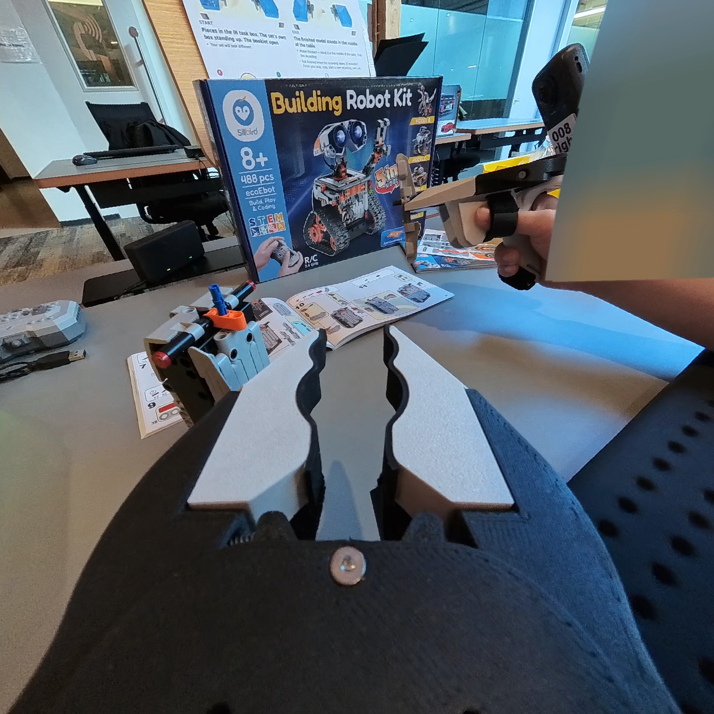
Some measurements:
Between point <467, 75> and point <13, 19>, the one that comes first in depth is point <13, 19>.
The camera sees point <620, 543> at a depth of 0.5 feet.
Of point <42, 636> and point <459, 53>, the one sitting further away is point <459, 53>.
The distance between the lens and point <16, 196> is 13.5 feet.
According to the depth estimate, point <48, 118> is 9.6 feet from the camera.
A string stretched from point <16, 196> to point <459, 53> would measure 21.4 feet.
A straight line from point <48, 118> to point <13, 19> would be 2.2 feet long.
